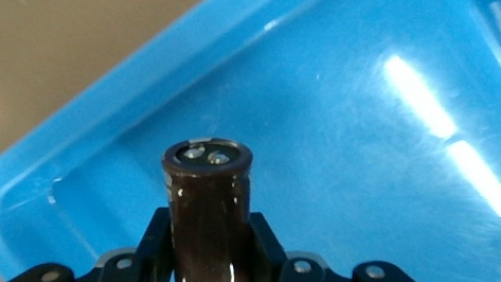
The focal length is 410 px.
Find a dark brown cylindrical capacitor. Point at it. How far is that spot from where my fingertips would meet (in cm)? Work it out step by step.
Where the fingertips would meet: pixel (211, 246), depth: about 16.4 cm
Dark brown cylindrical capacitor: pixel (207, 171), depth: about 12.3 cm
Ahead = object depth - fingertip depth = 12.3 - 16.4 = -4.1 cm
Right of the fingertips: about 0.1 cm
Down from the fingertips: about -3.8 cm
Distance = sqrt(ahead^2 + right^2 + down^2) = sqrt((-4.1)^2 + 0.1^2 + (-3.8)^2) = 5.6 cm
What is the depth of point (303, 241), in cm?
19.8
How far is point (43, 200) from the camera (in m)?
0.200
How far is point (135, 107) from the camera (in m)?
0.170
